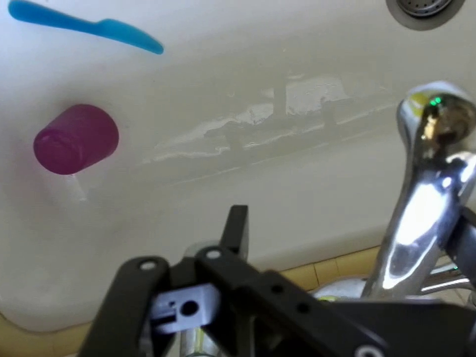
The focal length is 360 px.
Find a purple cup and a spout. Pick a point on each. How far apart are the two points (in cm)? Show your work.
Purple cup: pixel (76, 142), depth ≈ 40.9 cm
Spout: pixel (417, 221), depth ≈ 14.8 cm
Gap across the image ≈ 28.8 cm
Depth gap = 40.9 - 14.8 = 26.1 cm
Total distance = √(gap across the image² + depth gap²) = √(28.8² + 26.1²) = 38.9 cm
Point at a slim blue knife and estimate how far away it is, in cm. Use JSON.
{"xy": [135, 38], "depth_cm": 44.6}
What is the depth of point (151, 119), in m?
0.486
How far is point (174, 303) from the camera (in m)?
0.111
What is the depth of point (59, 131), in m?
0.404
